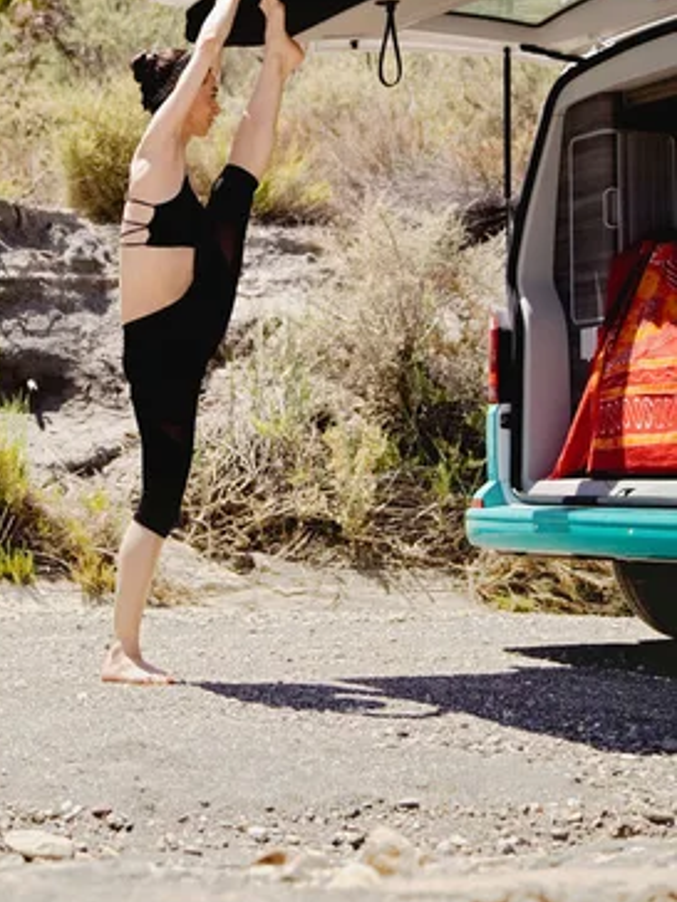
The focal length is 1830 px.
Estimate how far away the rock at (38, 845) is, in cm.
378.3
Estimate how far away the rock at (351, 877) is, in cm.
343.3
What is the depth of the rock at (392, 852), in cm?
372.8
